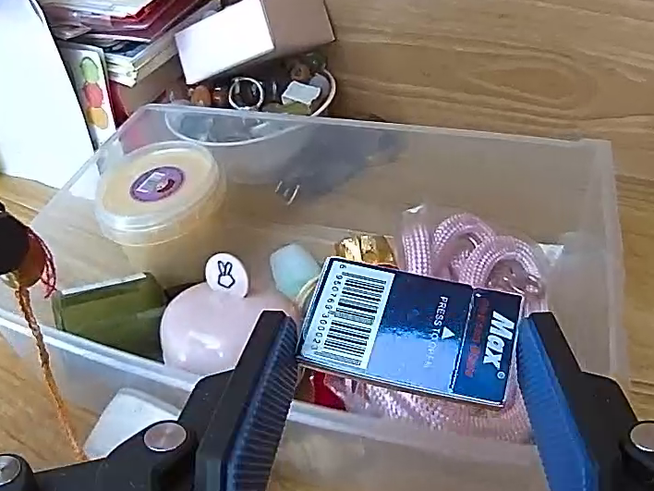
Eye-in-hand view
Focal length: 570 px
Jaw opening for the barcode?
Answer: 14 mm
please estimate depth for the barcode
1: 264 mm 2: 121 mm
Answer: 2
